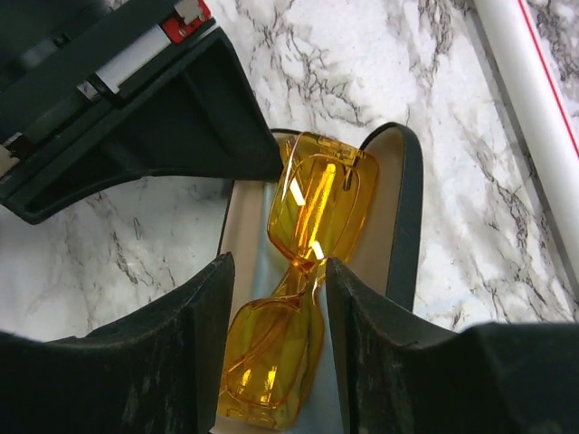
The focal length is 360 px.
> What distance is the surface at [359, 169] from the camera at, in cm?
It's about 18 cm away.
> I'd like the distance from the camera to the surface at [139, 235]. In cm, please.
Around 19 cm.
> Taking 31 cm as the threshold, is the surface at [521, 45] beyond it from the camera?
no
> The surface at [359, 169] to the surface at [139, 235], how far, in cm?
12 cm or so.
